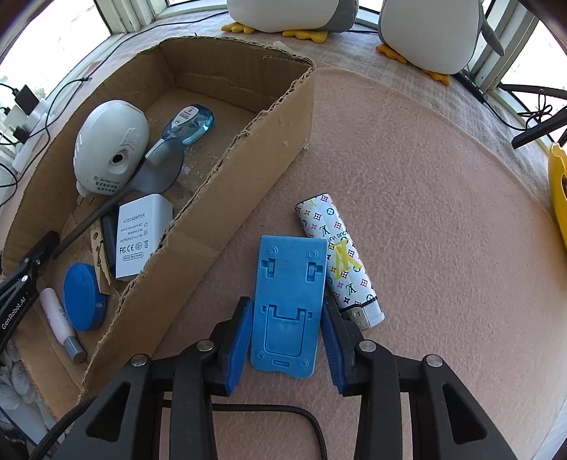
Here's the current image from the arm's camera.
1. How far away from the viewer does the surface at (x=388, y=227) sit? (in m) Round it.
0.13 m.
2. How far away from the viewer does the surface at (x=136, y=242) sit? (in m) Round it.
0.11 m.
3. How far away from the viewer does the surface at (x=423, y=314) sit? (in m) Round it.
0.12 m.
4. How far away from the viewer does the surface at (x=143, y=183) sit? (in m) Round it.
0.12 m.
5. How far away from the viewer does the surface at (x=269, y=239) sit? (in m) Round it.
0.12 m.
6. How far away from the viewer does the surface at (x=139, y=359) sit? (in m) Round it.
0.06 m.
